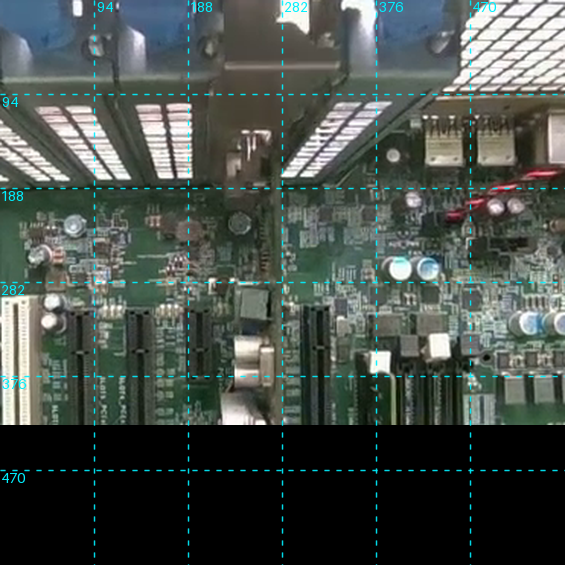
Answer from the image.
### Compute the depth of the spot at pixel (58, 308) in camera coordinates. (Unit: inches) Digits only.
7.8

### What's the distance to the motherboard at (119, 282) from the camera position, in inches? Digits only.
8.1

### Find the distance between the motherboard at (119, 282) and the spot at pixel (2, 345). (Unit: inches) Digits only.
1.8

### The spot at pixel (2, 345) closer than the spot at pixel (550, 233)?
yes

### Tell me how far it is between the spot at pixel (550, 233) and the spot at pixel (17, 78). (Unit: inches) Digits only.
7.6

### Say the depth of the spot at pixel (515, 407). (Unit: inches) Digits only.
8.6

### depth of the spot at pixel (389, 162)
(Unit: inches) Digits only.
8.8

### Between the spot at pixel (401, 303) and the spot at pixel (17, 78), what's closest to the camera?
spot at pixel (17, 78)

